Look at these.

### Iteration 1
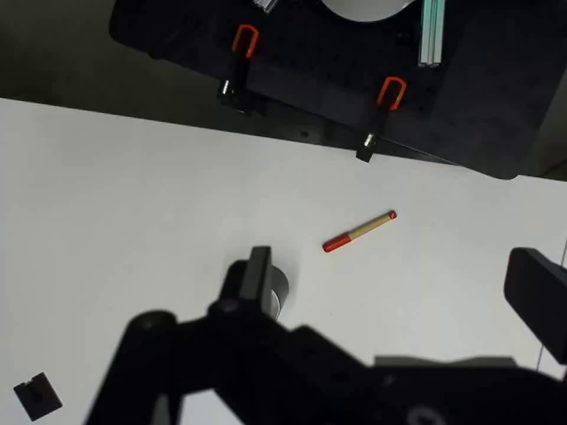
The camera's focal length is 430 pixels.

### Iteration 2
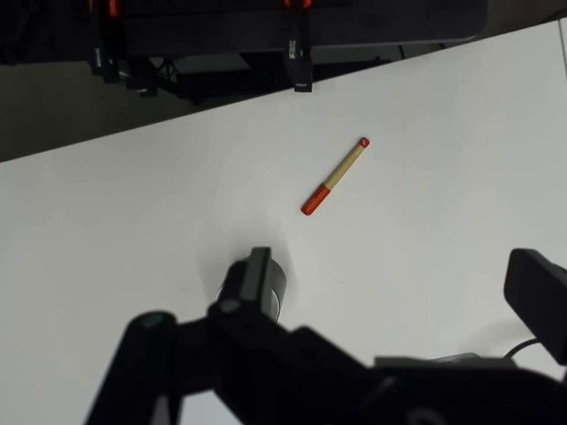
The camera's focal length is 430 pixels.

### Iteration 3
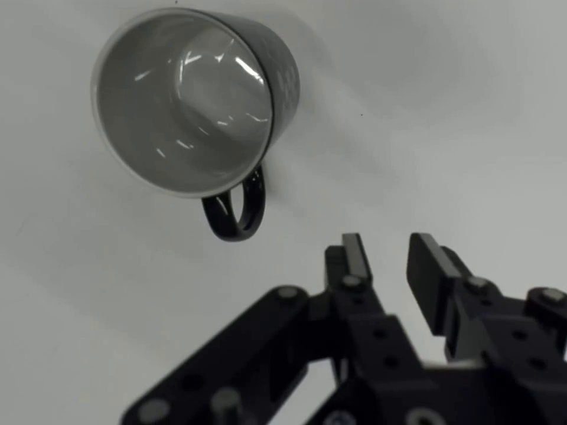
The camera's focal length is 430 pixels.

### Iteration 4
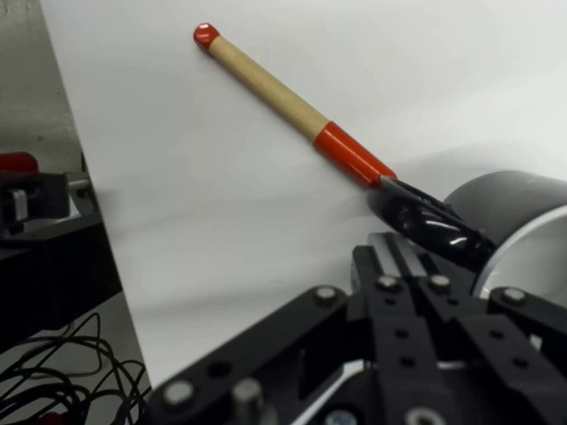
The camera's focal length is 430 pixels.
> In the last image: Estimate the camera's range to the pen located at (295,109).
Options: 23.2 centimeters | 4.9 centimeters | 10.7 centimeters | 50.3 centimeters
23.2 centimeters
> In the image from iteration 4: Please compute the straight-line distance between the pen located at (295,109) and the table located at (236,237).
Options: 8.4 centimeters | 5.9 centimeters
8.4 centimeters
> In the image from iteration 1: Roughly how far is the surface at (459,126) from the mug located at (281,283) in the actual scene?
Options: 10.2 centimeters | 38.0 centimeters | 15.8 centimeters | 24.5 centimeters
38.0 centimeters
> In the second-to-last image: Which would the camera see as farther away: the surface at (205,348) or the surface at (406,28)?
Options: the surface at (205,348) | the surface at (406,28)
the surface at (406,28)
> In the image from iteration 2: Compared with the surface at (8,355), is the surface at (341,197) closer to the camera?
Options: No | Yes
Yes
